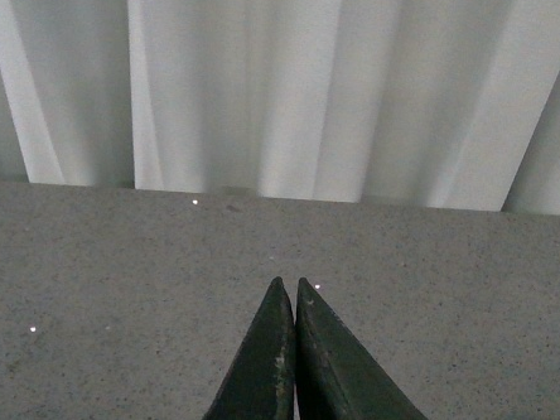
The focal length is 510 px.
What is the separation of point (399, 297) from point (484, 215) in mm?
191

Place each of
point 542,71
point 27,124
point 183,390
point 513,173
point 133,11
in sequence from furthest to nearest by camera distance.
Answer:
1. point 513,173
2. point 27,124
3. point 542,71
4. point 133,11
5. point 183,390

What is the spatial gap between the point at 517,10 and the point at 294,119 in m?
0.22

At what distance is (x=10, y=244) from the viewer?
1.680ft

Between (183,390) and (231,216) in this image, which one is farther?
(231,216)

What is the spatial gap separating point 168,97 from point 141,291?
200 millimetres

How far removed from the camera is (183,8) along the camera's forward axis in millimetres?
455

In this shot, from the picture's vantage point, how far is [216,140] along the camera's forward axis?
0.57 meters

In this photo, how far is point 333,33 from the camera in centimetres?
46.8

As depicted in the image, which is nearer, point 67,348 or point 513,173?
point 67,348

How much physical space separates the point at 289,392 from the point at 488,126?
0.52 meters

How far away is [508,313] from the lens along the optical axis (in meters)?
0.48

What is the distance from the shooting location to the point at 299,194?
609mm

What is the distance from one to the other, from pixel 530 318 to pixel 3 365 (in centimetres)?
45.8

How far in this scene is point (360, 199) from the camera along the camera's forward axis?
2.047ft

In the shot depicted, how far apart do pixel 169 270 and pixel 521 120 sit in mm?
385

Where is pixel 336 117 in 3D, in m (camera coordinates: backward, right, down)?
(-0.539, 0.059, -0.098)

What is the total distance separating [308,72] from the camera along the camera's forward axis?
49.8 cm

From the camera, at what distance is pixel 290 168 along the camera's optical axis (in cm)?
58.1

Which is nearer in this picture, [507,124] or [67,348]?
[67,348]

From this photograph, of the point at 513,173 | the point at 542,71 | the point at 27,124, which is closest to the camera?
the point at 542,71

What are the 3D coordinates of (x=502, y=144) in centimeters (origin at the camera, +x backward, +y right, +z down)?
(-54.5, 23.2, -6.9)

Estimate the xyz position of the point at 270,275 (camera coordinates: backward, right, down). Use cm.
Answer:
(-50.1, -1.0, 6.4)
